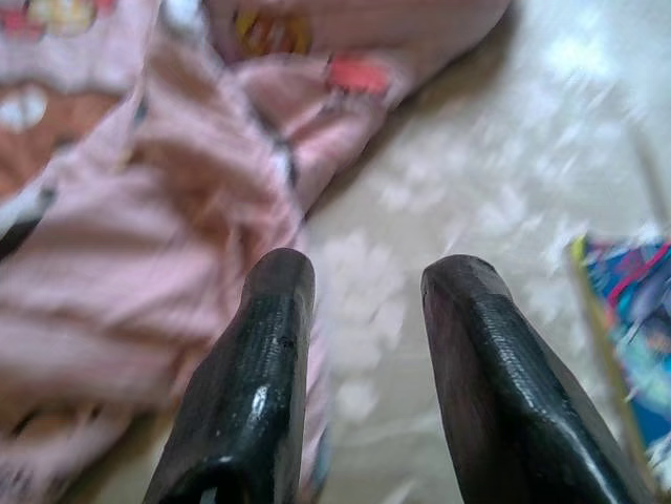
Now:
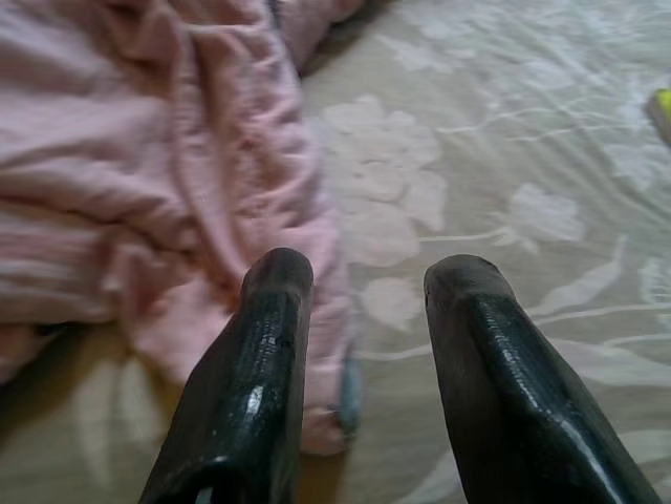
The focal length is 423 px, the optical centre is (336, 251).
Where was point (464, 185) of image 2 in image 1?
[418, 313]
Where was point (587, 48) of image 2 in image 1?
[530, 196]
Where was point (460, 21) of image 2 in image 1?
[436, 167]
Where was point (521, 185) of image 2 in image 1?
hidden
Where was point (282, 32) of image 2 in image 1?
[299, 189]
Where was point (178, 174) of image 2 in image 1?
[223, 314]
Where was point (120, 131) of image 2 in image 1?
[189, 285]
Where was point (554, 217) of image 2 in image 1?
hidden
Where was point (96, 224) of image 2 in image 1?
[172, 349]
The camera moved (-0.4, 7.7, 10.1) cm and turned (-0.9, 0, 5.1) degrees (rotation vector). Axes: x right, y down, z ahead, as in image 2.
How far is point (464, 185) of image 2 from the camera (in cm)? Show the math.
Same point in image 1: (418, 313)
Lens distortion: small
Corrected for the turn = (418, 313) rotated by (0.9, 0, -5.1) degrees = (423, 299)
Parallax in y = 299 - 185 = 114 px
Pixels from centre = 299 - 251 = 48 px
Depth = (focal length * move down - pixels from centre * move ahead) / parallax = (423 * 7.7 - 48 * 10.1) / 114 = (3257.1 - 484.8) / 114 = 2772.3 / 114 = 24.3 cm
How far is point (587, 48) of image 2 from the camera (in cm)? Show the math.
Same point in image 1: (530, 196)
Lens distortion: small
Corrected for the turn = (530, 196) rotated by (0.9, 0, -5.1) degrees = (525, 172)
Parallax in y = 172 - 48 = 124 px
Pixels from centre = 172 - 251 = -79 px
Depth = (focal length * move down - pixels from centre * move ahead) / parallax = (423 * 7.7 - (-79) * 10.1) / 124 = (3257.1 - (-797.9)) / 124 = 4055 / 124 = 32.7 cm
